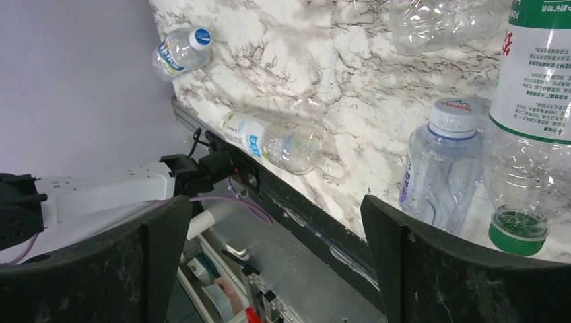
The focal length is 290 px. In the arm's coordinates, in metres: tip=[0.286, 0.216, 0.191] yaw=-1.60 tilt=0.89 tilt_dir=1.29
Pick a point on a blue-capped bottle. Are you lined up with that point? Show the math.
Blue-capped bottle: at (181, 55)
Spot straight below the gripper: (443, 98)
Gap right in the picture ≈ -0.388 m
Gap up in the picture ≈ -0.050 m (measured parallel to the ground, though from here the point appears above the landing spot)
Picture right, in the arm's axes = (cos(yaw), sin(yaw)) = (cos(-1.60), sin(-1.60)) = (-0.029, -1.000)
Picture up, in the arm's axes = (-sin(yaw), cos(yaw)) = (1.000, -0.029)
Move = gap right × picture right + gap up × picture up = -0.388 × (-0.029, -1.000) + (-0.050) × (1.000, -0.029) = (-0.039, 0.389) m
Target = tip + move = (0.286, 0.216) + (-0.039, 0.389) = (0.247, 0.605) m
Length of the move = √((-0.039)² + 0.389²) = 0.391 m
Lined up (within 0.02 m)? 0.391 ≥ 0.02, so no
